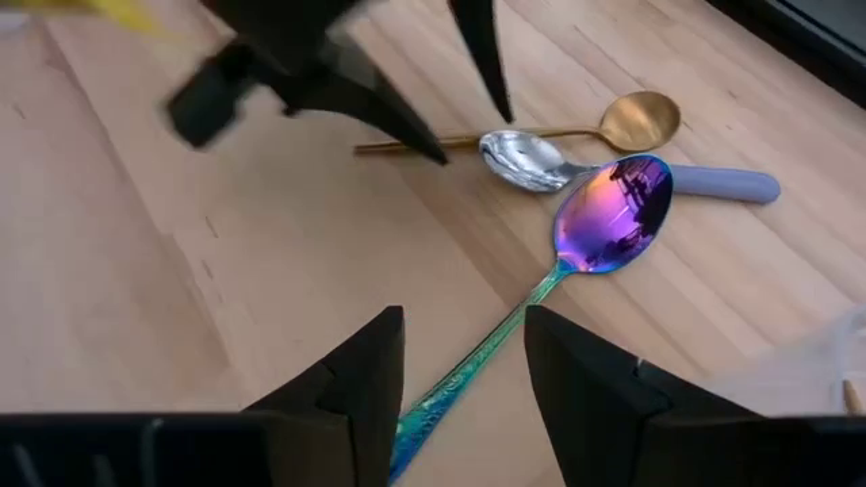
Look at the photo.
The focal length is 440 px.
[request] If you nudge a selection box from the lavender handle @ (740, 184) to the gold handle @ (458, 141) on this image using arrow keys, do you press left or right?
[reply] left
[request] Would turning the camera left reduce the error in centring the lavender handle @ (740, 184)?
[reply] no
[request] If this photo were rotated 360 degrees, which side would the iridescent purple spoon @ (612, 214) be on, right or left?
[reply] right
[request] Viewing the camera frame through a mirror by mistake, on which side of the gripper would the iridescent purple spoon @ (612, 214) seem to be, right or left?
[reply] left
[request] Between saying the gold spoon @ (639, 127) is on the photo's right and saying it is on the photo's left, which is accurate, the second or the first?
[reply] the first
